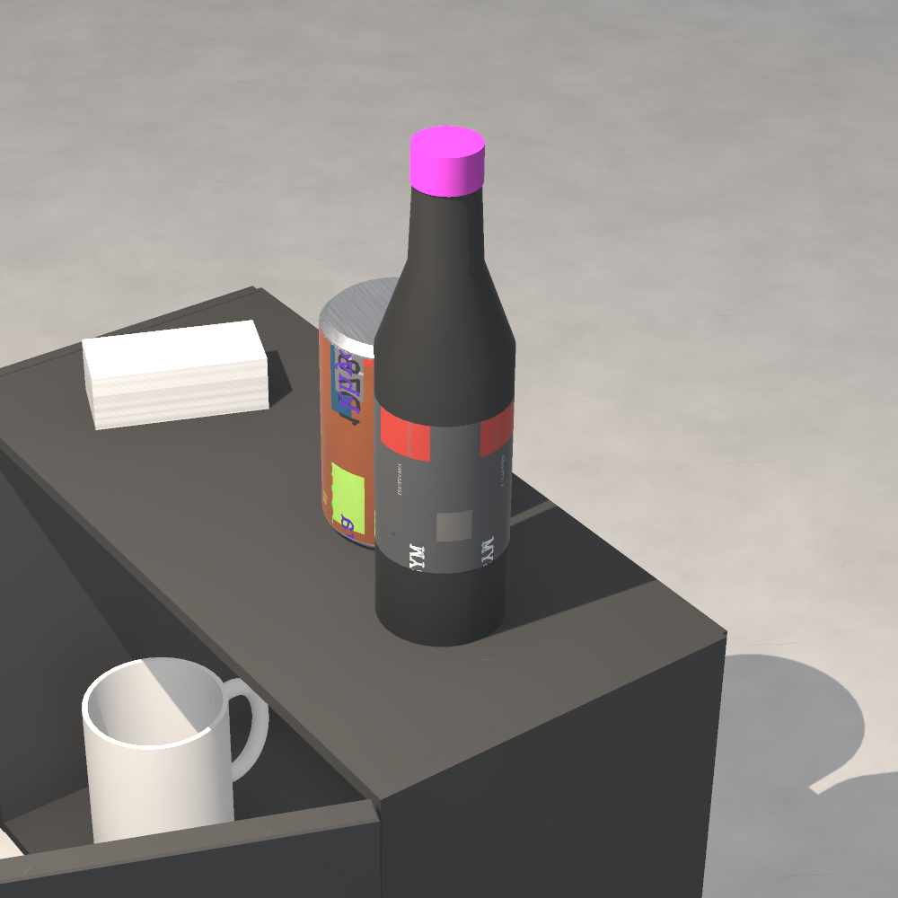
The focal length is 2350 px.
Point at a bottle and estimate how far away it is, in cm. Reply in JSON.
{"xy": [444, 412], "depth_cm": 97.3}
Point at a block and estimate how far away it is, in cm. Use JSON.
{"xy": [175, 374], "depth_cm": 118.0}
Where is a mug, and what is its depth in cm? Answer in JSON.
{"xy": [170, 771], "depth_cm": 128.2}
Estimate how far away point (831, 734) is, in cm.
146.3
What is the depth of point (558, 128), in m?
2.202
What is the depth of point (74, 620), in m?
1.336
